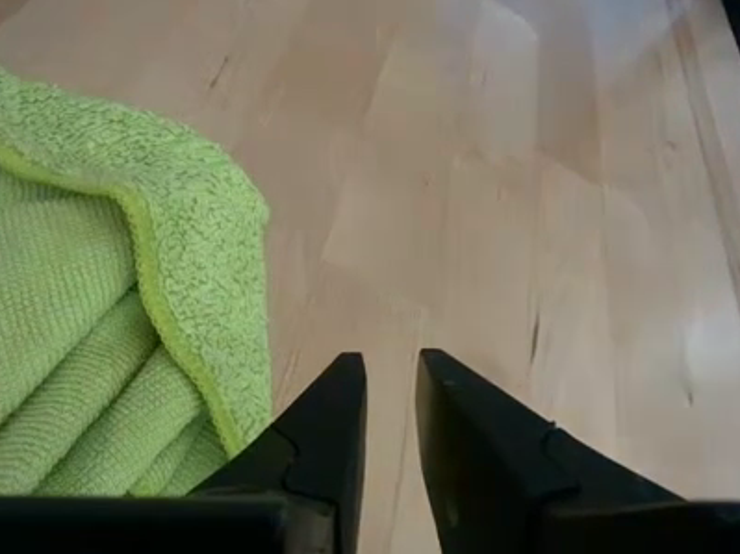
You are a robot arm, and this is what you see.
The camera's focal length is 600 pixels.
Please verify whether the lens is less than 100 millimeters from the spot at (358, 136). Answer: nope
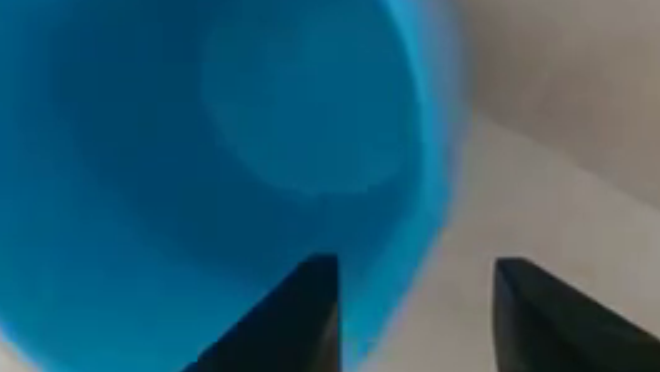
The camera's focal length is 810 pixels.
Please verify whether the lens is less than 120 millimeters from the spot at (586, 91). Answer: nope
